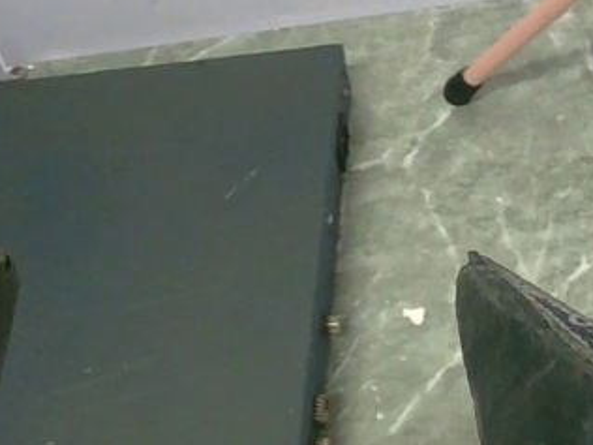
what is distance of the spot at pixel (243, 380) to the camera
Measure in meters. Round it. Return JSON.
Answer:
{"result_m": 0.40}
what is distance of the spot at pixel (218, 216) to the camera
Measure in meters. Round it. Return JSON.
Answer:
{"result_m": 0.47}
depth from camera for the spot at pixel (470, 10)
Measure in meters. Round it. Return JSON.
Answer:
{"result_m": 0.60}
